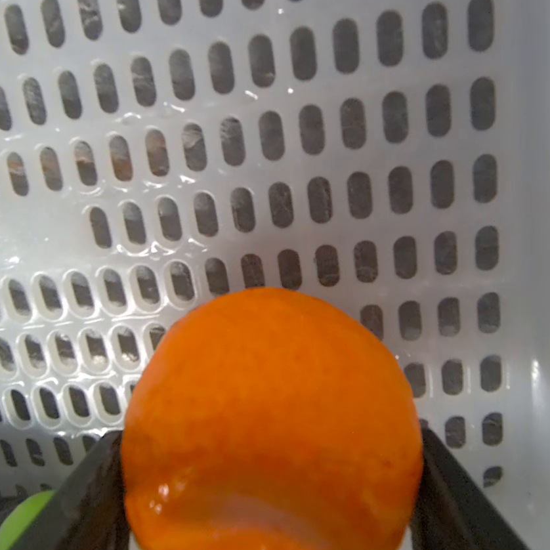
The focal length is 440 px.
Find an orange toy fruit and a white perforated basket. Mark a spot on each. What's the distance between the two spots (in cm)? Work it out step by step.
Orange toy fruit: pixel (273, 459), depth ≈ 7.3 cm
White perforated basket: pixel (54, 84), depth ≈ 11.1 cm
Difference in the image plane ≈ 8.8 cm
Depth difference = 11.1 − 7.3 = 3.8 cm
Straight-line distance = √(difference in the image plane² + depth difference²) = √(8.8² + 3.8²) = 9.6 cm
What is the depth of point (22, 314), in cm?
12.9
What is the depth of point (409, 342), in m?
0.12
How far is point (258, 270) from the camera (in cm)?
11.6
